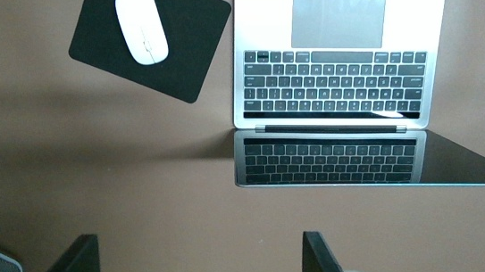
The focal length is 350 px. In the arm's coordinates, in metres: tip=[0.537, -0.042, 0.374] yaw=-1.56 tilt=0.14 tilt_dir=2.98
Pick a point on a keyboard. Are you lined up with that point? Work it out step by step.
Keyboard: pixel (284, 81)
Where the gripper would land: (223, 94)
Gap right in the picture ≈ 0.093 m
Gap up in the picture ≈ 0.020 m
Picture right, in the arm's axes = (cos(yaw), sin(yaw)) = (cos(-1.56), sin(-1.56)) = (0.011, -1.000)
Picture up, in the arm's axes = (-sin(yaw), cos(yaw)) = (1.000, 0.011)
Move = gap right × picture right + gap up × picture up = 0.093 × (0.011, -1.000) + 0.020 × (1.000, 0.011) = (0.021, -0.093) m
New position = tip + move = (0.537, -0.042) + (0.021, -0.093) = (0.558, -0.135) m
Distance to move = √(0.021² + (-0.093)²) = 0.095 m
Lined up (within 0.02 m)? 0.095 ≥ 0.02, so no
